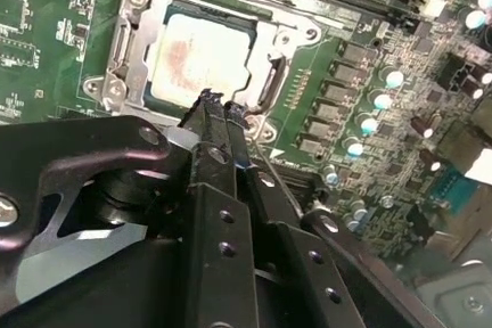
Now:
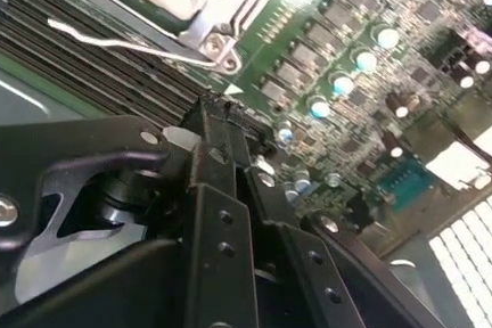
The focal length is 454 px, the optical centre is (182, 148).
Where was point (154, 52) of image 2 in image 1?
hidden
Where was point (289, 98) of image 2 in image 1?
[326, 146]
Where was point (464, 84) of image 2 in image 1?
[475, 96]
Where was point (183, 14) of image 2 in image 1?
hidden
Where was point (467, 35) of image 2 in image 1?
[465, 54]
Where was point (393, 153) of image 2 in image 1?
[432, 167]
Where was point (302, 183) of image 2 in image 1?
[360, 213]
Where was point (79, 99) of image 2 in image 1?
hidden
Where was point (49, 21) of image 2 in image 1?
hidden
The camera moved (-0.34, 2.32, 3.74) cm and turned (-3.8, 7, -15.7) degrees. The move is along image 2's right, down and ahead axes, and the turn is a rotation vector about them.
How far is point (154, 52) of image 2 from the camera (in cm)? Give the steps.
Match in image 1: hidden, so can't triangulate
Estimated depth: about 20.2 cm
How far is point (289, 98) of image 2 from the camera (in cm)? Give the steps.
Match in image 1: (326, 146)
Lens distortion: small
With the camera's turn undone = (326, 146) rotated by (3.8, -7, 15.7) degrees = (267, 147)
Disparity in y = 147 - 98 = 49 px
Pixels from centre = 147 - 148 = -1 px
Depth = (focal length * move down - pixels from centre * move ahead) / disparity = (454 * 2.32 - (-1) * 3.74) / 49 = (1053.28 - (-3.74)) / 49 = 1057.02 / 49 = 21.6 cm
